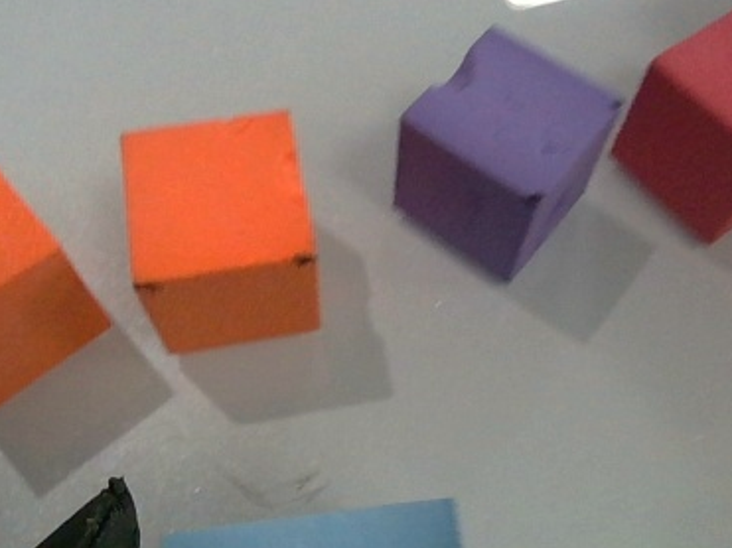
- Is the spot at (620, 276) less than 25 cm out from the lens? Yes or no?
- no
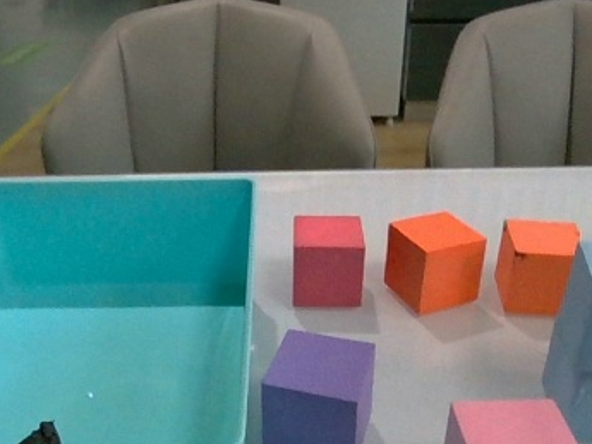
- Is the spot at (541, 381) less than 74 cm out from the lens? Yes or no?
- yes
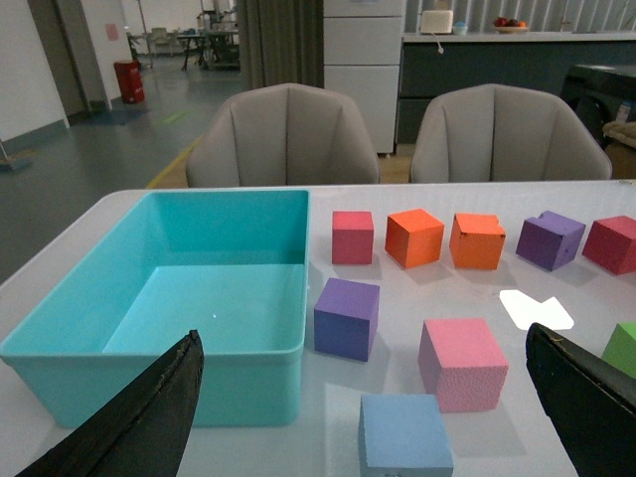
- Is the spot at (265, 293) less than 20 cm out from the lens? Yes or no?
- no
